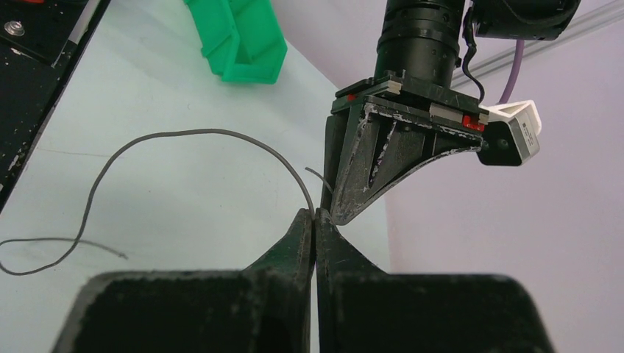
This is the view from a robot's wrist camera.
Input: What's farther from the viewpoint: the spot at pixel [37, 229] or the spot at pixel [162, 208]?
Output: The spot at pixel [162, 208], it's more distant.
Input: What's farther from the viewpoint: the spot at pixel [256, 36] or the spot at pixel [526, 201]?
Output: The spot at pixel [526, 201], it's more distant.
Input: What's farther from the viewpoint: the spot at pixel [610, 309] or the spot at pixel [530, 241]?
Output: The spot at pixel [530, 241], it's more distant.
